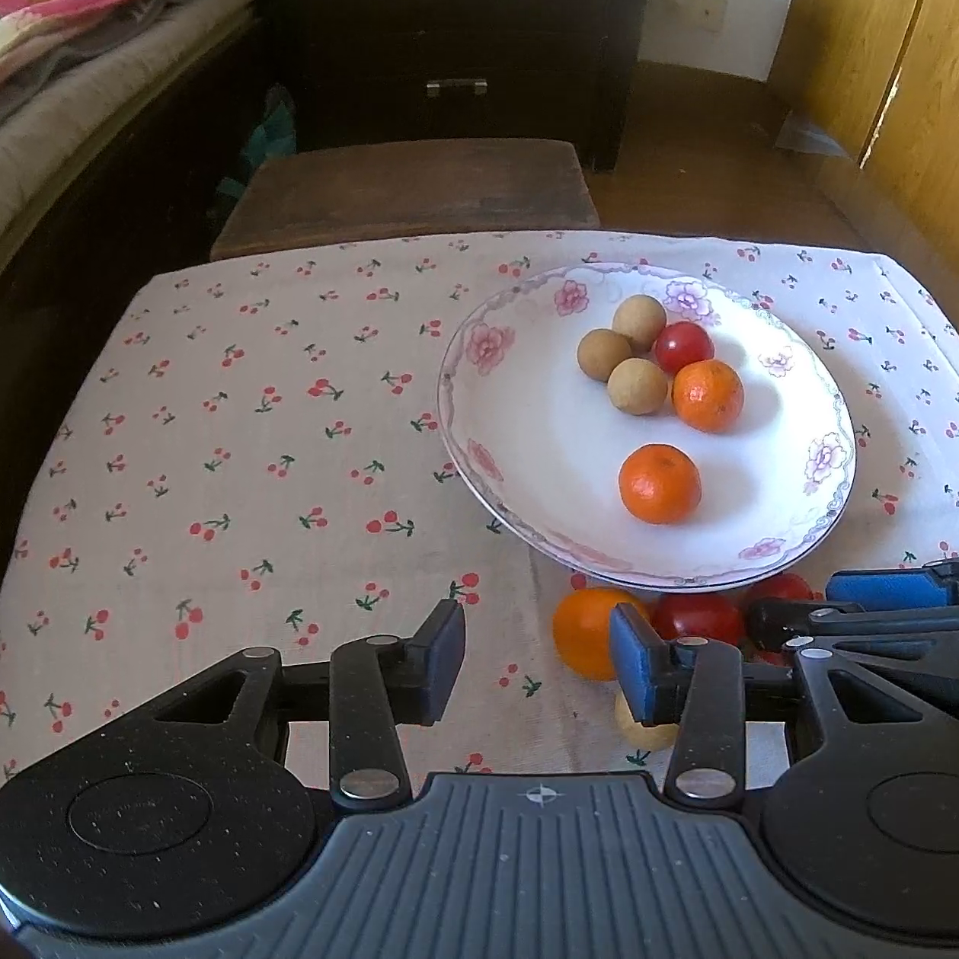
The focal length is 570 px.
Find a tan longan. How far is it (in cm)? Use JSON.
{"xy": [603, 348], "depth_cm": 25.7}
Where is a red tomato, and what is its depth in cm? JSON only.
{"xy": [684, 341], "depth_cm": 26.0}
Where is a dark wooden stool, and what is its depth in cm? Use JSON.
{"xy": [481, 183], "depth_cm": 38.2}
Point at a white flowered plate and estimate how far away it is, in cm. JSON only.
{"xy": [535, 438], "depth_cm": 24.8}
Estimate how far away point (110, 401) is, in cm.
24.8
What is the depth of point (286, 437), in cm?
24.6
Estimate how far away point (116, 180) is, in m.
0.31
